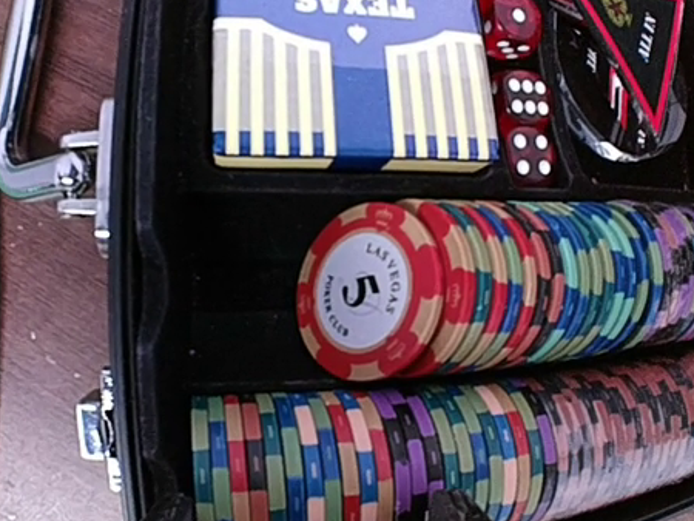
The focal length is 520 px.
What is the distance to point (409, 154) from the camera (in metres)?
0.112

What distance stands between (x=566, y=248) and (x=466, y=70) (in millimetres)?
47

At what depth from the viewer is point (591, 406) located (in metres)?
0.110

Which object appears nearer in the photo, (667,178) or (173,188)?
(173,188)

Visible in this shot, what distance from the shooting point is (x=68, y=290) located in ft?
0.401

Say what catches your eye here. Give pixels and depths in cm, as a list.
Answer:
- card box [344,26]: 11.1 cm
- open case [147,273]: 9.4 cm

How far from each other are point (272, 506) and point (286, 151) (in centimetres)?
7.1

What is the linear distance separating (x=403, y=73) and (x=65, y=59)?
0.300 ft

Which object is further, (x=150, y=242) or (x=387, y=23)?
(x=387, y=23)

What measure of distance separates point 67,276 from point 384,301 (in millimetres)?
81

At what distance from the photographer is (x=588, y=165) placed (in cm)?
13.6

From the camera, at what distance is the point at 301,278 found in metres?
0.121

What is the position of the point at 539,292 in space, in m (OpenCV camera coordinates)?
(0.040, 0.007, 0.105)

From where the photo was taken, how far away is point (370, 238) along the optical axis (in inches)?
4.39

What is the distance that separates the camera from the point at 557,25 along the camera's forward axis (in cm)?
13.2

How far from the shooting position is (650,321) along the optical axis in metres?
0.113

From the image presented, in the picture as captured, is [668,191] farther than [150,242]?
Yes

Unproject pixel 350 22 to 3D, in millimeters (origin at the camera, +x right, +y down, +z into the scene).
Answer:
(2, -54, 111)
